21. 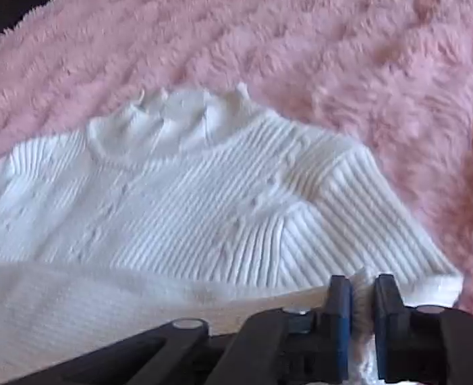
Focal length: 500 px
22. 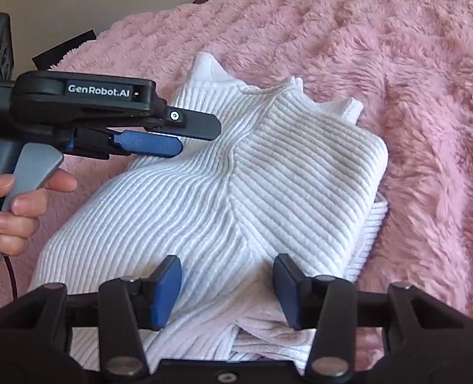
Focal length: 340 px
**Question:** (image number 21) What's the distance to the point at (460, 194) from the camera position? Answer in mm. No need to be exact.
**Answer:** 238 millimeters

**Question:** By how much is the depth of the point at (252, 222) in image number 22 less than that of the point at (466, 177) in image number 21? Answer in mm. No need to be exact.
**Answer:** 80 millimeters

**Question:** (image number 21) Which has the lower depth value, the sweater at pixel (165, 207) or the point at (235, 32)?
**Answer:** The sweater at pixel (165, 207)

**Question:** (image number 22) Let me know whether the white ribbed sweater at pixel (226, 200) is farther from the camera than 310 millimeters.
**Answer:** No

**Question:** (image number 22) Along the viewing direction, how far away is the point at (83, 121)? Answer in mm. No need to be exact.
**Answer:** 181 millimeters

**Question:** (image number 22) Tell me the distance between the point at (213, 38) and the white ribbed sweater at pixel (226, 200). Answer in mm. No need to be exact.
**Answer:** 400 millimeters

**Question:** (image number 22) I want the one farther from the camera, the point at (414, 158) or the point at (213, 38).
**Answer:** The point at (213, 38)

